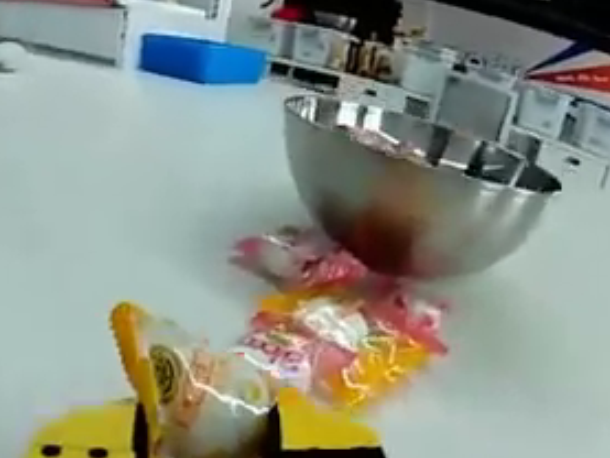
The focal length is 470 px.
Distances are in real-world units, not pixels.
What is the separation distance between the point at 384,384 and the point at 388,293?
58 millimetres

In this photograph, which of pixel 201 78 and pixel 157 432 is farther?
pixel 201 78

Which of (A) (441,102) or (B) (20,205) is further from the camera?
(A) (441,102)

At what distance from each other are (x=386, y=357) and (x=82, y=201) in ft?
0.73

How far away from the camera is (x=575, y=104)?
2083mm

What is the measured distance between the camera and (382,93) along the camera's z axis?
2.45 metres

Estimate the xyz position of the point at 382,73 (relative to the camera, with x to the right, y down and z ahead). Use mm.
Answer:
(474, -877, 2575)

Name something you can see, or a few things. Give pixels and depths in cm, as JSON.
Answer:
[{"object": "wrapped marshmallow packet", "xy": [197, 395], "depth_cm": 10.1}, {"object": "steel bowl", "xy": [412, 197], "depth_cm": 22.8}]

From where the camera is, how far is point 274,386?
115 millimetres

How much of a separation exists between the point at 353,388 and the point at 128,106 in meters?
0.54

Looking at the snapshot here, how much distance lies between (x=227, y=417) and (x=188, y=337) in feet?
0.08

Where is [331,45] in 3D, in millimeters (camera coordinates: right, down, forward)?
(188, -1063, 2582)

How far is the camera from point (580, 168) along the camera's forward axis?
2088 millimetres

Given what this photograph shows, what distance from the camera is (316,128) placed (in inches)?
9.71

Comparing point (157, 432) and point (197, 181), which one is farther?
point (197, 181)

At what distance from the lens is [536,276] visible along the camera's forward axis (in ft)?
1.21

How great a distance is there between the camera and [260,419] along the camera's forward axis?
10.5 cm

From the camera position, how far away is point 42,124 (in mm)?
431
